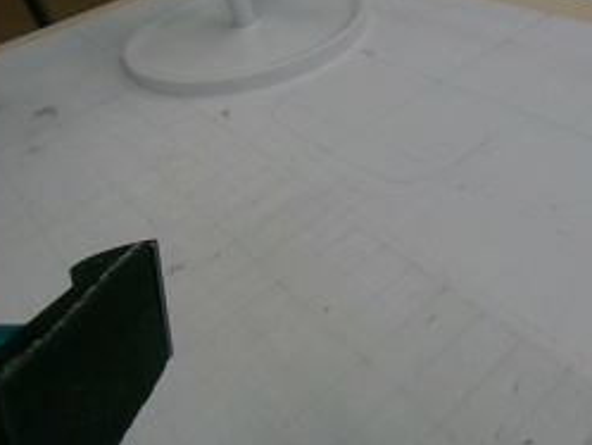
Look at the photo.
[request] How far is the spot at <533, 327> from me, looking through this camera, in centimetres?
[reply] 19.2 cm or so.
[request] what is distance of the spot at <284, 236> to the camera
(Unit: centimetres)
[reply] Around 26.2 cm.
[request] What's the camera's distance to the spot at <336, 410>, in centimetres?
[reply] Roughly 18.6 cm.
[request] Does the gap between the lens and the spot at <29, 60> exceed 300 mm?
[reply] Yes
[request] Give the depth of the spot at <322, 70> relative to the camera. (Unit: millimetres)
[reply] It's about 389 mm away.
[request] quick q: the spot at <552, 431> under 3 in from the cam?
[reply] No
